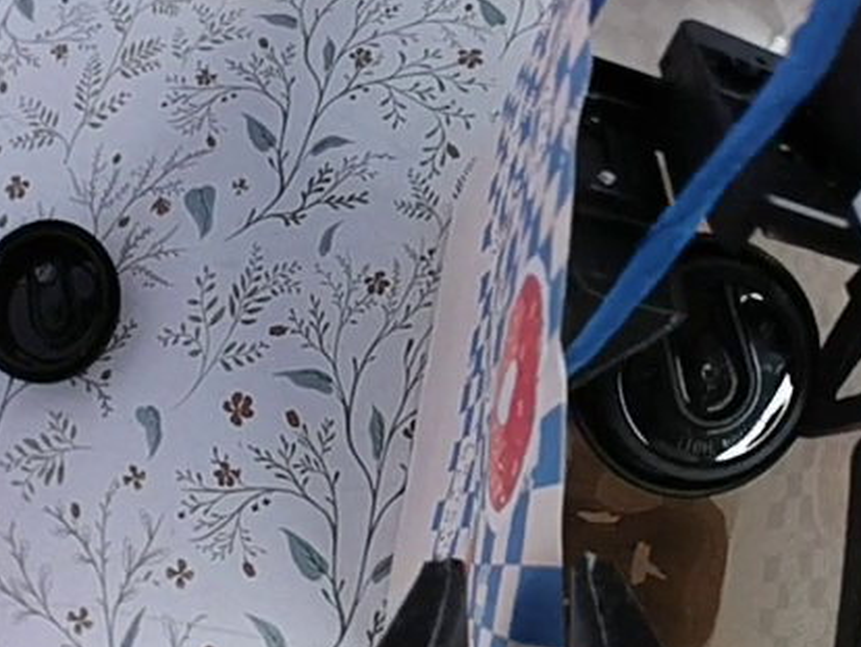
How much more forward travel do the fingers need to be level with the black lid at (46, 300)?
approximately 22.0 cm
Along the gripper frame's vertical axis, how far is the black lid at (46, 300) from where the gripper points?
down 9.2 cm
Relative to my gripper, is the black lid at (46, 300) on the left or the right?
left
